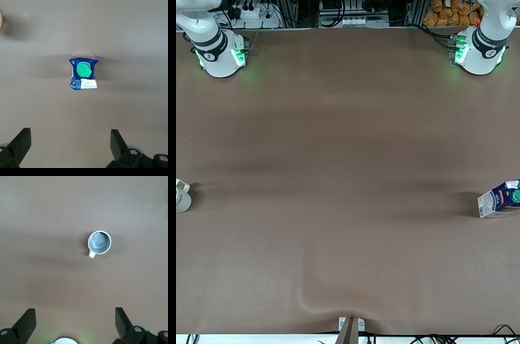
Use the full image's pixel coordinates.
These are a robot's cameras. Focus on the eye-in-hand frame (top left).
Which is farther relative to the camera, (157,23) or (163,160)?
(157,23)

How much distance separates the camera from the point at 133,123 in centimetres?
57.7

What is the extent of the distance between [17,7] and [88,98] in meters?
0.412

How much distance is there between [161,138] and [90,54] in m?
0.485

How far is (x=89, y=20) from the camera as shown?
466 millimetres

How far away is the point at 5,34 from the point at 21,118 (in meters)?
0.335

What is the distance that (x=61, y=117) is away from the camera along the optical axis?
0.564 meters

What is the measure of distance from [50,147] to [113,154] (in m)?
0.540

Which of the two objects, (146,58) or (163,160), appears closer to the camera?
(163,160)

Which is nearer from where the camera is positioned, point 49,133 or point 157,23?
point 157,23

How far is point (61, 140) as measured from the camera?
594 mm

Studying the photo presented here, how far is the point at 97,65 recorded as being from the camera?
0.509m

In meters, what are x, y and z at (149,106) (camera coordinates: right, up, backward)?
(0.266, -0.091, -0.558)

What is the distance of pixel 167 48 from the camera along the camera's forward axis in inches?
19.59

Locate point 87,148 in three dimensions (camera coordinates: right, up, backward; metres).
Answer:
(0.016, -0.292, -0.608)

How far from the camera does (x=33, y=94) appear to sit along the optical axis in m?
0.535

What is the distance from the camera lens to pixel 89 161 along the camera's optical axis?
2.063 feet
